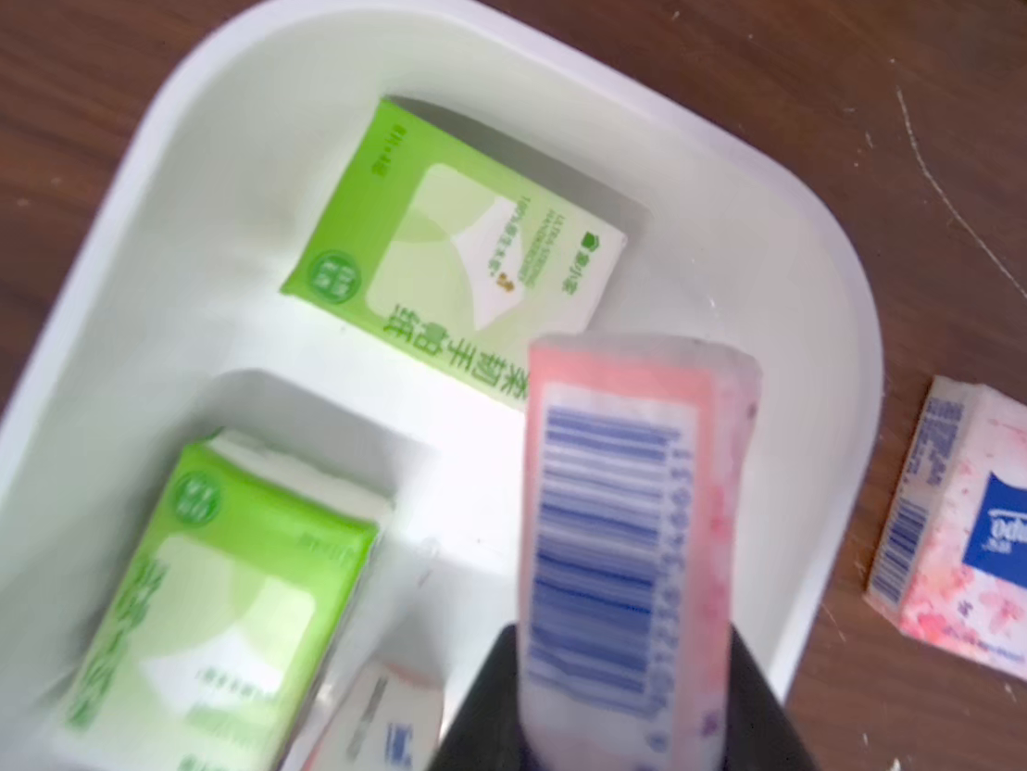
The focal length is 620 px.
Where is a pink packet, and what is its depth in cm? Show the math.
Position in the image: (645, 406)
Opposite edges: (520, 592), (730, 602)
Size in pixels = √((730 − 520)² + (602 − 592)²) = 210 px
Physical size ≈ 2.3 cm
Depth = focal length × physical size / size in pixels = 620 × 2.3 / 210 = 6.8 cm
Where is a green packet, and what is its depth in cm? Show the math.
Position in the image: (181, 711)
Opposite edges: (121, 582), (318, 668)
Size in pixels = √((318 − 121)² + (668 − 582)²) = 215 px
Physical size ≈ 5.2 cm
Depth = focal length × physical size / size in pixels = 620 × 5.2 / 215 = 15.0 cm
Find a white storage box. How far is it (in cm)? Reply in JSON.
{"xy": [175, 352], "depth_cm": 15.6}
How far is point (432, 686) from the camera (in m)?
0.188
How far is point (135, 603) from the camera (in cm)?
15.3
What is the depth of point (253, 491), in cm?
15.8
